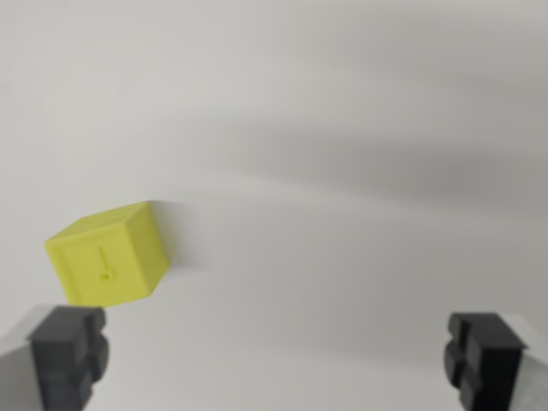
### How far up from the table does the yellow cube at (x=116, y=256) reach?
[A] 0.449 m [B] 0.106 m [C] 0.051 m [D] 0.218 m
[C]

